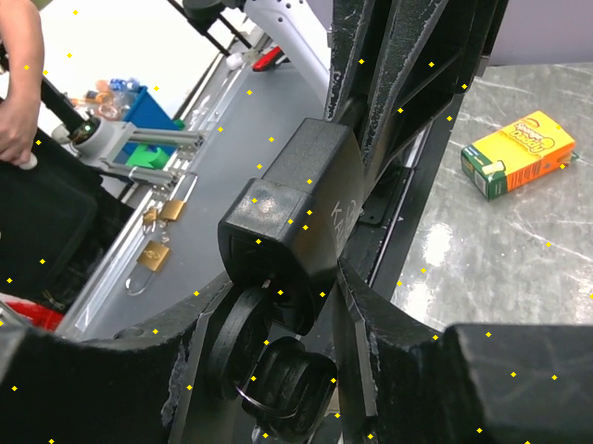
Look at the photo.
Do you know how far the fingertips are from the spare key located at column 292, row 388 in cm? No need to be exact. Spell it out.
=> Six centimetres
